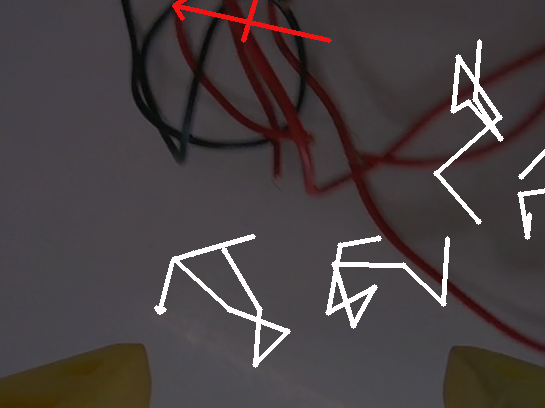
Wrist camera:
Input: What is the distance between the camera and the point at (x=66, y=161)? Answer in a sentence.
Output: The camera is 0.225 metres from the point at (x=66, y=161).
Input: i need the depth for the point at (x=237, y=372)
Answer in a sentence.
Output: It's roughly 0.197 metres from the lens.
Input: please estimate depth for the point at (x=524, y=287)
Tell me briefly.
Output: Around 0.162 metres.
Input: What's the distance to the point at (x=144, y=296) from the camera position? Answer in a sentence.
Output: The depth is 0.211 metres.
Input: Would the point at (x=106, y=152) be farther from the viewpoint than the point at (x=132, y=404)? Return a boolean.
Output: True
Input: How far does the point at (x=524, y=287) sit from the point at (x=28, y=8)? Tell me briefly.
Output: About 0.242 metres, straight-line.
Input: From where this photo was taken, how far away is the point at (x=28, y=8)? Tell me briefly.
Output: Approximately 0.233 metres.
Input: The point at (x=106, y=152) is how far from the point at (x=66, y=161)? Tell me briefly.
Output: Roughly 0.022 metres in a straight line.
